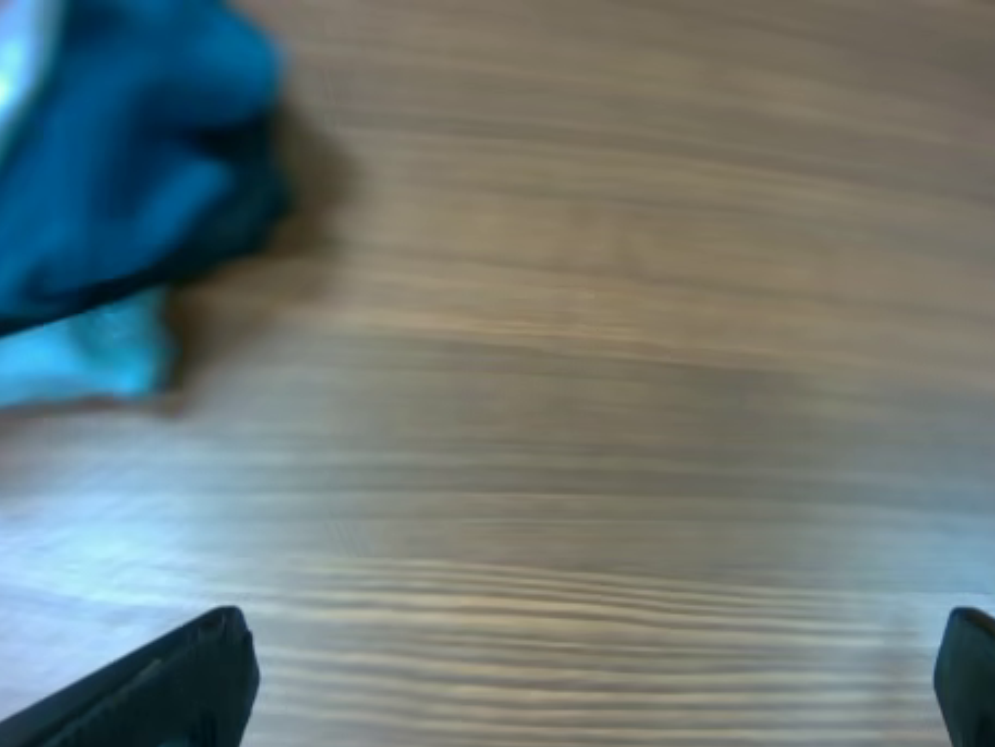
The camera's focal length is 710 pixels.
How far across, left or right, is the blue cloth at (x=133, y=194) from the jaws? [cm]
Left by 19.0 cm.

What's the image-vertical offset of the blue cloth at (x=133, y=194) from the gripper's line in the wrist camera? [cm]
Up by 2.0 cm.

If the hand keeps moving straight where it points, how far until the fingertips are level with the blue cloth at (x=133, y=194)? [cm]
22.1 cm.

